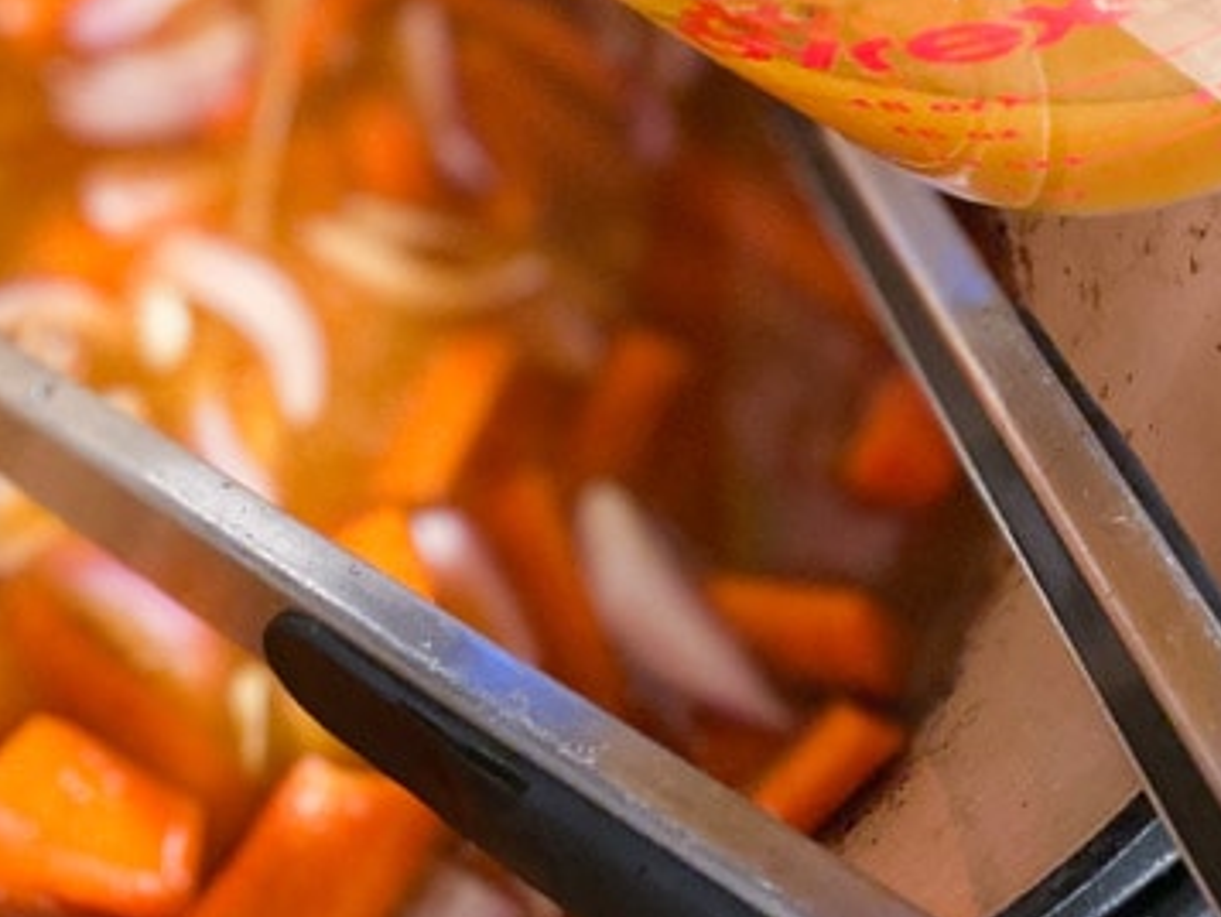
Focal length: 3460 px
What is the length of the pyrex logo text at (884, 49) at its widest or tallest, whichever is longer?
4.1 centimetres

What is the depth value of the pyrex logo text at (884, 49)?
32.2 centimetres

